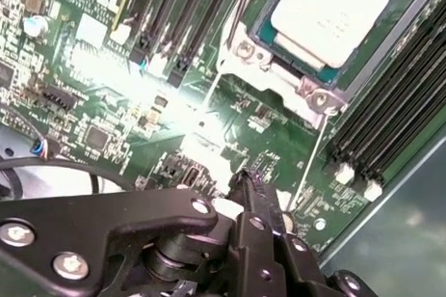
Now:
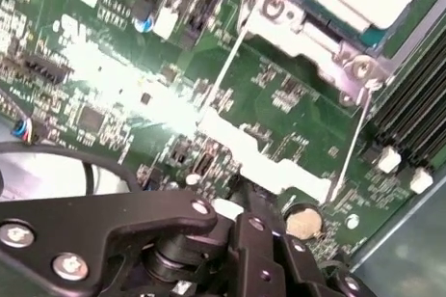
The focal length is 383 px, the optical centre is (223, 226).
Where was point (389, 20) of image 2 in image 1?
[340, 61]
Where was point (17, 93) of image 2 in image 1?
[35, 116]
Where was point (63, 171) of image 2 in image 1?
[74, 181]
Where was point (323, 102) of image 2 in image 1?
[290, 125]
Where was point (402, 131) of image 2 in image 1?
[357, 149]
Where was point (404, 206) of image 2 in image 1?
[363, 212]
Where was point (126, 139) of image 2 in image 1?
[126, 154]
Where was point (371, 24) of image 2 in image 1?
[326, 64]
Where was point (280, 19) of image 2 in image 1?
[252, 60]
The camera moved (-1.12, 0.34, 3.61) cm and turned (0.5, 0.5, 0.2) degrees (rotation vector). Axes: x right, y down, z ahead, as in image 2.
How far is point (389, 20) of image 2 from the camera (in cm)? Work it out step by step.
Match in image 1: (340, 61)
Lens distortion: small
Without the rotation = (340, 61) rotated by (-0.5, -0.5, -0.2) degrees = (335, 65)
Disparity in x = 335 - 389 = -54 px
Pixels from centre = 335 - 223 = 112 px
Depth = (focal length · move right - pixels from centre · move ahead) / disparity = (383 · (-1.12) - 112 · 3.61) / (-54) = (-428.96 - 404.32) / (-54) = -833.28 / (-54) = 15.4 cm
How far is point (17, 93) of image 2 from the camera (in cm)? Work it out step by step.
Match in image 1: (35, 116)
Lens distortion: small
Without the rotation = (35, 116) rotated by (-0.5, -0.5, -0.2) degrees = (31, 120)
Disparity in y = 120 - 93 = 27 px
Pixels from centre = 120 - 226 = -106 px
Depth = (focal length · move down - pixels from centre · move ahead) / disparity = (383 · 0.34 - (-106) · 3.61) / 27 = (130.22 - (-382.66)) / 27 = 512.88 / 27 = 19.0 cm
